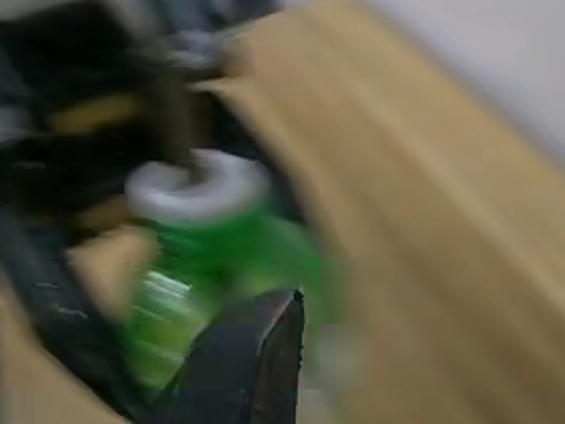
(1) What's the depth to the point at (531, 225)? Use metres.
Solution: approximately 0.355 metres
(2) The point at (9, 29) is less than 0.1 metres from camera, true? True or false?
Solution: false
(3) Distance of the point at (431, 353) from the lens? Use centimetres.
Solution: approximately 31.4 centimetres
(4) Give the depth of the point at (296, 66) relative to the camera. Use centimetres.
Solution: approximately 53.9 centimetres
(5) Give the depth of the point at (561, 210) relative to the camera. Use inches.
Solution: approximately 14.1 inches
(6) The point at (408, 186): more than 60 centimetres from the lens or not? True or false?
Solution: false
